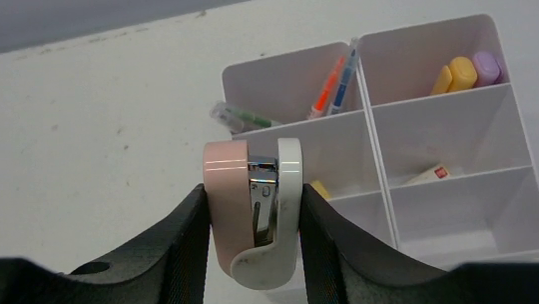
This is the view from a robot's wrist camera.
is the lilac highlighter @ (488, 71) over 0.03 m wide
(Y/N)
N.
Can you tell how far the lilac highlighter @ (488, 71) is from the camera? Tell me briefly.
I'd estimate 0.257 m.
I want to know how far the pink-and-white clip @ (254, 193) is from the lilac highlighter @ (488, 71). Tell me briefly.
Best guess: 0.204 m.
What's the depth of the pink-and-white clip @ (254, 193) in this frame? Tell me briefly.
The pink-and-white clip @ (254, 193) sits about 0.140 m away.
